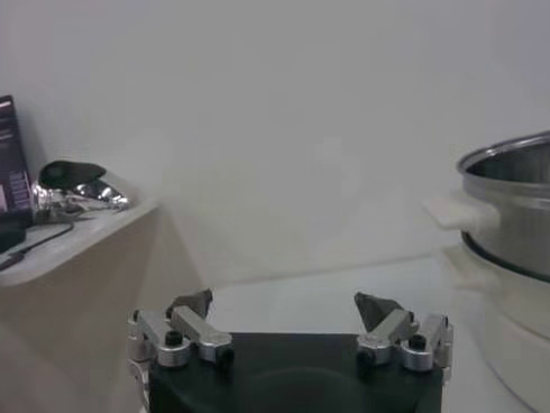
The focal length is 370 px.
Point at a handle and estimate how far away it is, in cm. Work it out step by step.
Location: (460, 212)
Opposite edges: (427, 210), (497, 210)
Apparent span = 497 - 427 = 70 px
Actual span: about 5.8 cm
Depth = focal length * actual span / apparent span = 370 * 5.8 / 70 = 30.7 cm
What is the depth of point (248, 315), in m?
0.614
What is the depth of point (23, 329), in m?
0.880
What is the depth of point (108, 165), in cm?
75.8
